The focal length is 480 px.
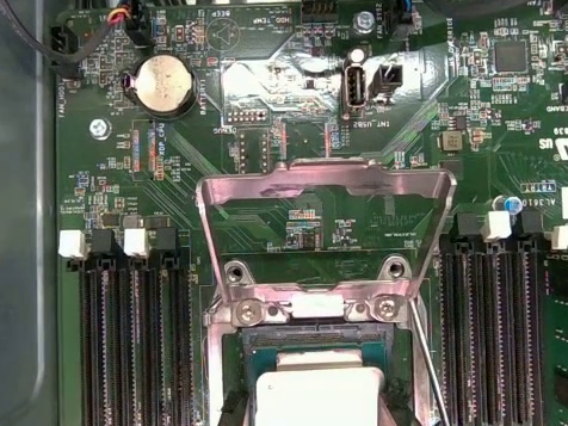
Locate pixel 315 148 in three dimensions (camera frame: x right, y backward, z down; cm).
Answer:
(1.1, -16.8, -2.3)

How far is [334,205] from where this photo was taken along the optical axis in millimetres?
168

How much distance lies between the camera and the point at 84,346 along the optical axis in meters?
0.163

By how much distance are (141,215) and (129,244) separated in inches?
0.80

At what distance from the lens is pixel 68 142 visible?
168 mm

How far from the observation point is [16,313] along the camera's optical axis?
0.146 m

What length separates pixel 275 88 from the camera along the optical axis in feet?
0.555

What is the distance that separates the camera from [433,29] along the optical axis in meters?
0.170

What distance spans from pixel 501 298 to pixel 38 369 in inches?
6.25

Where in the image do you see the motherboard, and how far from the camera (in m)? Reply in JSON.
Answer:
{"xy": [502, 115], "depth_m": 0.169}

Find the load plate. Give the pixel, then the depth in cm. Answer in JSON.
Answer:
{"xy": [323, 191], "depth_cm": 16.8}

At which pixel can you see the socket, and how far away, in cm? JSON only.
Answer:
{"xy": [312, 344], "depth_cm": 15.9}

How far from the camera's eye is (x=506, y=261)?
161mm

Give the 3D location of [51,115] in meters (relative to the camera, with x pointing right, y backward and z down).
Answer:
(-0.083, -0.168, -0.035)

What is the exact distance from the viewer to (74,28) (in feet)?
0.555

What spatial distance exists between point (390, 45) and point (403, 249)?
73 mm

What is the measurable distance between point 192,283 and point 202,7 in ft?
0.325
